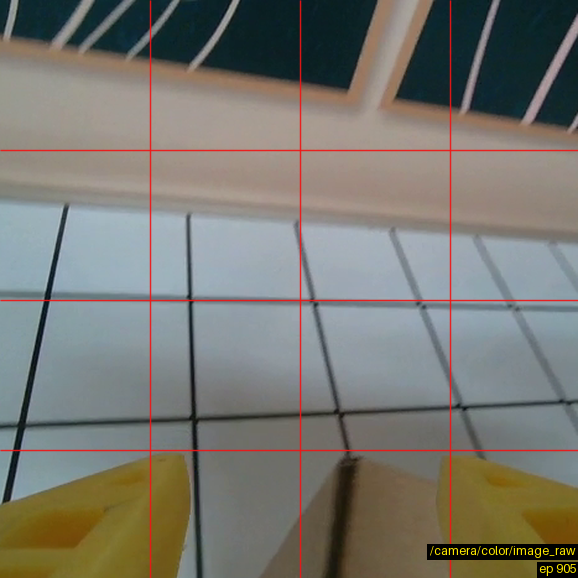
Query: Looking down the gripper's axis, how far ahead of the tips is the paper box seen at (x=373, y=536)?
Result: 29 millimeters
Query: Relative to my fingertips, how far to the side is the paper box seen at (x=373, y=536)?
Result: right 18 millimeters
